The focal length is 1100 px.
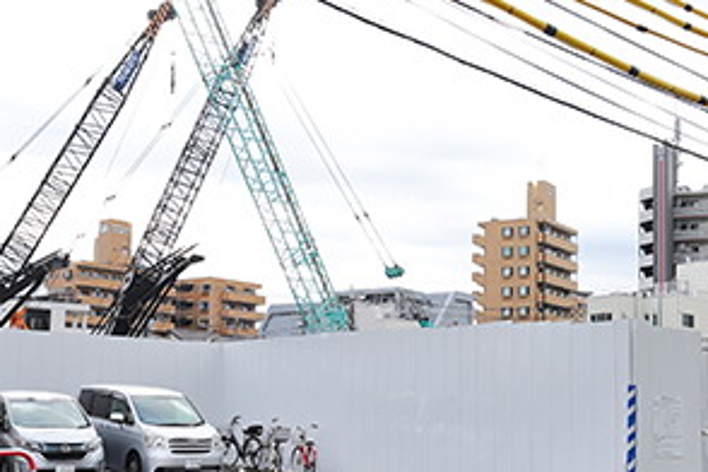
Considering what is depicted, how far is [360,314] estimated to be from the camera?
259 feet

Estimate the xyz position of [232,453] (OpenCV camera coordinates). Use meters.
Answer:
(-2.59, 4.71, 24.70)

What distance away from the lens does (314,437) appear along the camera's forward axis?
22563 millimetres

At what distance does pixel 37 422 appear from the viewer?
19.7 meters

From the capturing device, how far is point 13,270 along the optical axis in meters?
66.3

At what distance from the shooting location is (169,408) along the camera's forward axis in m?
21.6

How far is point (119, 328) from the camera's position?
227ft

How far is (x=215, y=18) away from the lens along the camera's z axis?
6531 centimetres

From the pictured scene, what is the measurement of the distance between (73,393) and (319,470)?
6001 mm

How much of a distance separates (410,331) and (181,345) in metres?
8.29

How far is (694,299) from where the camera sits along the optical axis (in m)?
77.2

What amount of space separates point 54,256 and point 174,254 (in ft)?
24.4

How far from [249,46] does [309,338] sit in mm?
49225

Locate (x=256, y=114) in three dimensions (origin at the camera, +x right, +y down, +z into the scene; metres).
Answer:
(-5.75, -7.30, 66.77)

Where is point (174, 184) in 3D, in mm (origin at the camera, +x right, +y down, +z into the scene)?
(-11216, -3323, 71450)

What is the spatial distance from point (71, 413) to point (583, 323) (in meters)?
9.47

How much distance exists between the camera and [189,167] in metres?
71.5
